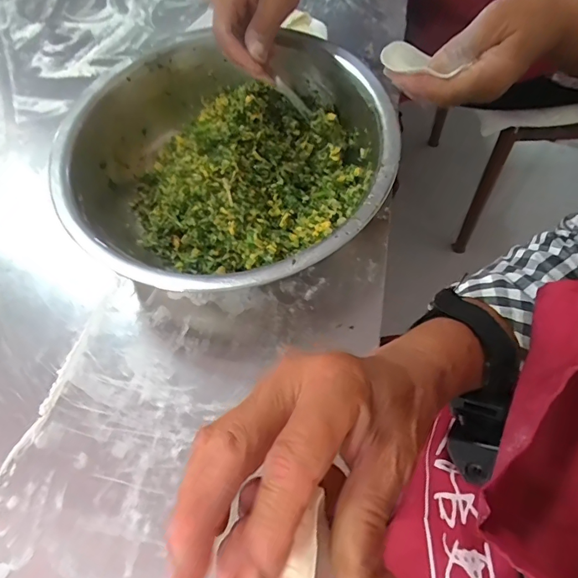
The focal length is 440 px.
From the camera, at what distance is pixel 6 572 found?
31.1cm

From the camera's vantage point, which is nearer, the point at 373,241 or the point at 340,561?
the point at 340,561

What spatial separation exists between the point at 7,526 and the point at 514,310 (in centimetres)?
38.5

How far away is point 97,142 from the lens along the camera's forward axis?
403mm

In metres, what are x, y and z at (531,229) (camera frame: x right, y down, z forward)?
(0.853, -0.209, 1.542)

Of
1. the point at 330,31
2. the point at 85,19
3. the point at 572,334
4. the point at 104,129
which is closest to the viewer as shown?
the point at 572,334

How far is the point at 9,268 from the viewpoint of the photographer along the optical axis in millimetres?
423

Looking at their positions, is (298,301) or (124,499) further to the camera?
(298,301)

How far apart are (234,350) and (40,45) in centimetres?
50.3

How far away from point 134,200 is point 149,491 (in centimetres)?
26.4

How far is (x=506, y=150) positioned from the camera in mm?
1219

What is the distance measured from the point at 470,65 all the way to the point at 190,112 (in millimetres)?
276

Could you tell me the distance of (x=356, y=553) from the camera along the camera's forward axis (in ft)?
0.502

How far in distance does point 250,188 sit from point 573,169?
127.5cm

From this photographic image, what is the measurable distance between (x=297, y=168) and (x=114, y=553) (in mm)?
349

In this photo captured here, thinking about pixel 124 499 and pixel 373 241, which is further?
pixel 373 241

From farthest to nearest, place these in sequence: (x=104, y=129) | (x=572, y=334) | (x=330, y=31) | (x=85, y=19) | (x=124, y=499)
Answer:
(x=85, y=19) → (x=330, y=31) → (x=104, y=129) → (x=124, y=499) → (x=572, y=334)

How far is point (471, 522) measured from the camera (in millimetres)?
258

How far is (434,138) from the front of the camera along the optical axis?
1273 millimetres

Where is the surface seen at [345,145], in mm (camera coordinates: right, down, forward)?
(54, -138, 423)

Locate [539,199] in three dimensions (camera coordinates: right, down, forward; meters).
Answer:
(0.807, -0.290, 1.413)

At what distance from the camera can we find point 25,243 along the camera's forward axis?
432 millimetres

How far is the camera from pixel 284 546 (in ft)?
0.472
